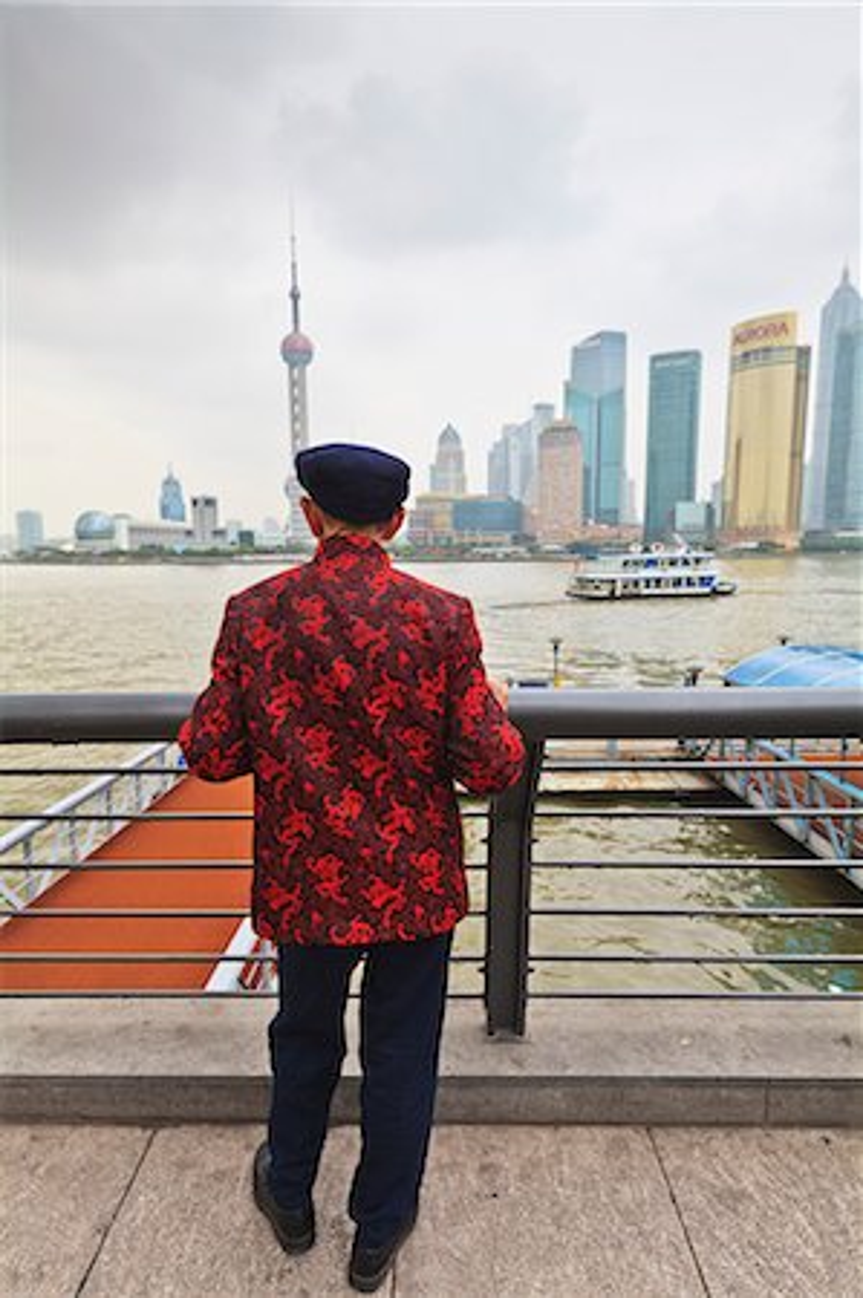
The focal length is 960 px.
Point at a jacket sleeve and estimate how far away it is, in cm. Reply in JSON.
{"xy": [477, 719], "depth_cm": 181.6}
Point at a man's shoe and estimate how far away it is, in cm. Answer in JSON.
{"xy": [275, 1215], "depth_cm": 213.4}
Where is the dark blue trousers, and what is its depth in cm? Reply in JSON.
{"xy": [382, 1062], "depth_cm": 198.7}
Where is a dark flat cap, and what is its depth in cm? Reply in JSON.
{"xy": [353, 480], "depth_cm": 180.3}
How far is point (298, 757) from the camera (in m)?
1.822
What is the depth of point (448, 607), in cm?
180.9
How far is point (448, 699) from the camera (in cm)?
182.4
